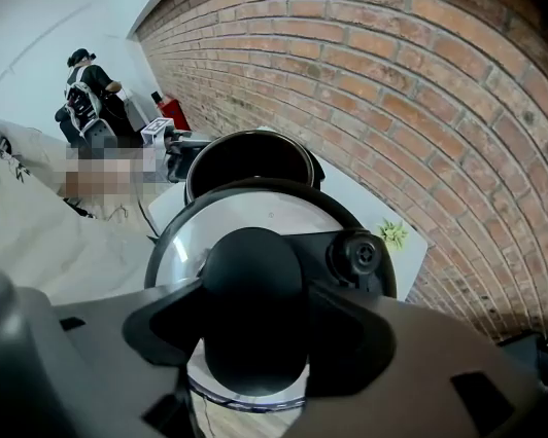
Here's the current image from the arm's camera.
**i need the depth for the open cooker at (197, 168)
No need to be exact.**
26 cm

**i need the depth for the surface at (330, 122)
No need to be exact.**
43 cm

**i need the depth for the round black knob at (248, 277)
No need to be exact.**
9 cm

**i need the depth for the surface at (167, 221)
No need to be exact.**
45 cm

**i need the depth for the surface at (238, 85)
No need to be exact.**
57 cm

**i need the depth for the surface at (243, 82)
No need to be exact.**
53 cm

